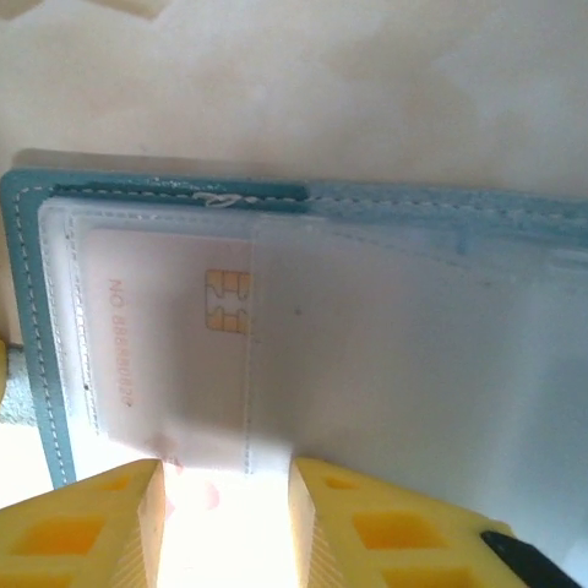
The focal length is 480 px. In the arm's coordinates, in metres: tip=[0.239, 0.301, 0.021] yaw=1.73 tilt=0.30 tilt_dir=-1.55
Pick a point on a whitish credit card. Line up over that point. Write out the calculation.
Whitish credit card: pixel (200, 331)
Spot straight below the gripper: (233, 467)
Offset right in the image ≈ -0.006 m
Offset up in the image ≈ 0.029 m
Image right, in the arm's axes = (cos(yaw), sin(yaw)) = (cos(1.73), sin(1.73)) = (-0.159, 0.987)
Image up, in the arm's axes = (-sin(yaw), cos(yaw)) = (-0.987, -0.159)
Move = offset right · image right + offset up · image up = -0.006 · (-0.159, 0.987) + 0.029 · (-0.987, -0.159) = (-0.028, -0.011) m
Target = tip + move = (0.239, 0.301) + (-0.028, -0.011) = (0.211, 0.290) m
Distance to move = √((-0.028)² + (-0.011)²) = 0.030 m
Lined up before the move (within 0.02 m)? 0.030 ≥ 0.02, so no
